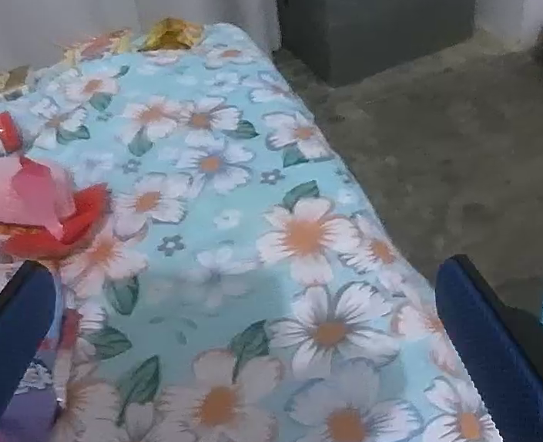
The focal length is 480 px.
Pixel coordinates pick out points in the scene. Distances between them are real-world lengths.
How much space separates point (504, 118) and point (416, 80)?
286mm

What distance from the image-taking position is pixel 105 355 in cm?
27.3

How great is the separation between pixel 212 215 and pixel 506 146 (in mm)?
955

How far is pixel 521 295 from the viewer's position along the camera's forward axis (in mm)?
803

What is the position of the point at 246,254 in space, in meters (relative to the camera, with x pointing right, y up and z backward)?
(-0.016, -0.022, -0.315)

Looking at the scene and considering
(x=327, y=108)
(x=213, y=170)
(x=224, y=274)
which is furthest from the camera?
(x=327, y=108)

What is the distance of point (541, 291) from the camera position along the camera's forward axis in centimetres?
79.8

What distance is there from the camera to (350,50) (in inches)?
48.27

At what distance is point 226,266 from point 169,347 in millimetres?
66

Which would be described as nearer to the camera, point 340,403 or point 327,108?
point 340,403

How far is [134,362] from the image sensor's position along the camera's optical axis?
0.270 metres

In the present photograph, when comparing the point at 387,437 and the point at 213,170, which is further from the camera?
the point at 213,170

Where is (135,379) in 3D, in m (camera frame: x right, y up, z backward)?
(-0.076, -0.094, -0.261)

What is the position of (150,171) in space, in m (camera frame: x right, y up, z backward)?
(-0.098, 0.039, -0.379)

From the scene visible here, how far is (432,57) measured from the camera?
4.430ft

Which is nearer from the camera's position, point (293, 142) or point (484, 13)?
point (293, 142)

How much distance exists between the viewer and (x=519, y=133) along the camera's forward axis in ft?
3.535

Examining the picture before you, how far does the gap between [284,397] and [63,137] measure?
1.054 feet

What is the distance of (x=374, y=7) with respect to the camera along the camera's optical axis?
1159 millimetres

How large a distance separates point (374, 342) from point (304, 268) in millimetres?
67

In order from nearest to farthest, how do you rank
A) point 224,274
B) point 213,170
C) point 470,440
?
point 470,440, point 224,274, point 213,170

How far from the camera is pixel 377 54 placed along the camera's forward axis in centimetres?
126.9

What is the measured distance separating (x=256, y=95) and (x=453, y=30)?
1.160 m
